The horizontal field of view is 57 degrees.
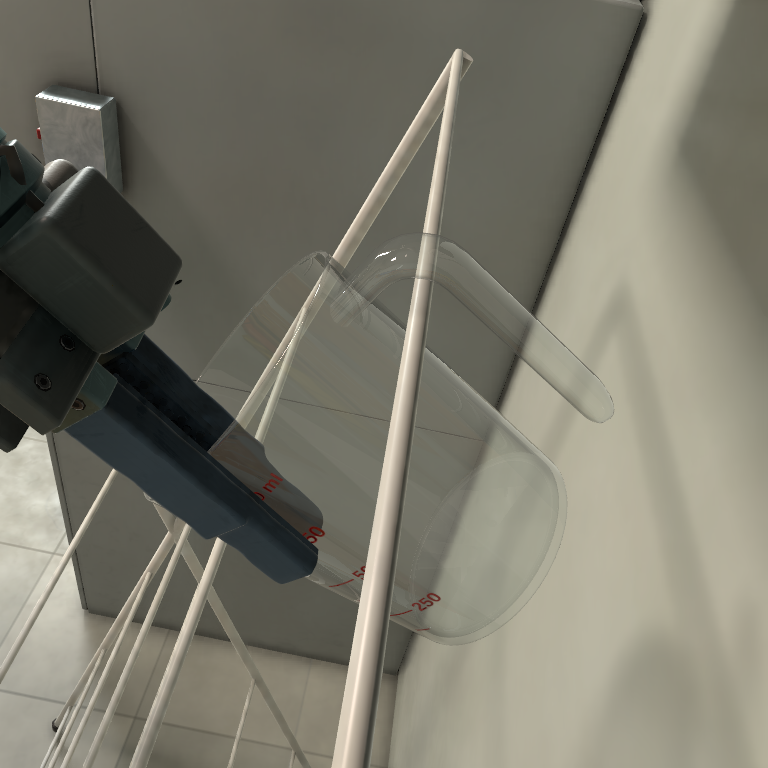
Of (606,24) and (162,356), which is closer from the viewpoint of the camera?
(162,356)

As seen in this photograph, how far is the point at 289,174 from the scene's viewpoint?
2.619ft

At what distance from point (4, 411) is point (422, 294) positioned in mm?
134

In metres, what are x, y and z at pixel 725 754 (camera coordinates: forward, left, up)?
(0.301, -0.145, -0.157)

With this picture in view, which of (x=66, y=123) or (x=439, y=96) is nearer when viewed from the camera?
(x=439, y=96)

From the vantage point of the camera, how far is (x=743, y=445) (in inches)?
13.28

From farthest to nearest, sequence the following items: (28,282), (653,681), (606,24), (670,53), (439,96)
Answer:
(606,24)
(670,53)
(439,96)
(653,681)
(28,282)

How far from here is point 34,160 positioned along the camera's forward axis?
0.600 ft

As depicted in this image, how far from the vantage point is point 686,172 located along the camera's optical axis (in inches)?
18.94

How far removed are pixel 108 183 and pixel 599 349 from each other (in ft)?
1.568

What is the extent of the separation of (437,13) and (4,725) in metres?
1.383

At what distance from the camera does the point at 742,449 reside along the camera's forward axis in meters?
0.338

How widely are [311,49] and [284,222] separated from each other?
198 mm

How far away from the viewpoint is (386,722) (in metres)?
1.420

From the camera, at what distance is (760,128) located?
1.272 feet

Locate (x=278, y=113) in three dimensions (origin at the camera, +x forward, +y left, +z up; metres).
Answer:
(0.755, 0.113, 0.289)

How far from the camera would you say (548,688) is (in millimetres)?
540

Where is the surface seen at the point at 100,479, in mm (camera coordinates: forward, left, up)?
(1193, 478, -161)

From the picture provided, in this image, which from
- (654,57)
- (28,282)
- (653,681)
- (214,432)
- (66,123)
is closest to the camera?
(28,282)

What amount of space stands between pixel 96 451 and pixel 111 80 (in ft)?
2.221

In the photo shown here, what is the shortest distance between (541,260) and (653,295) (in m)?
0.344

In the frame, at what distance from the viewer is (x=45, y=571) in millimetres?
1540

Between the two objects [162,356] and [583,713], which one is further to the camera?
[583,713]
